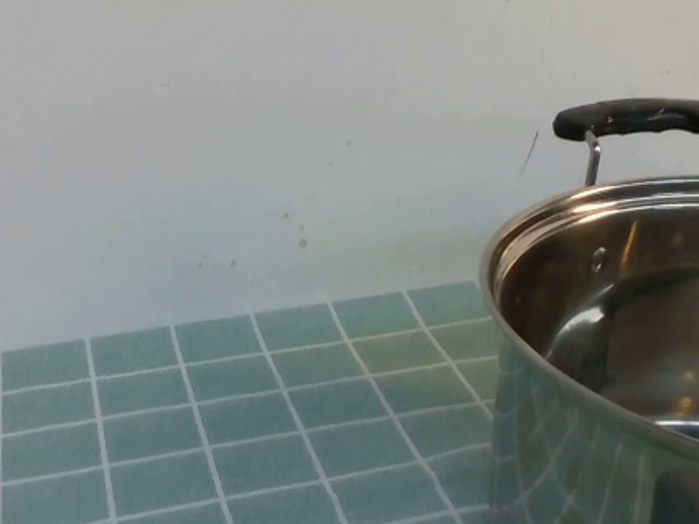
Is it the case that the spot at pixel (x=333, y=147) is closer to the camera than the spot at pixel (x=228, y=508)? Yes or no?
No.
Is it the case that the spot at pixel (x=79, y=419) is closer to the camera than the spot at pixel (x=686, y=74)? Yes or no?
Yes.
I want to know how far the spot at pixel (x=350, y=150) is from the camera.
57.7 cm.
What distance is the spot at pixel (x=254, y=55) from the camera at?
53.4 cm.
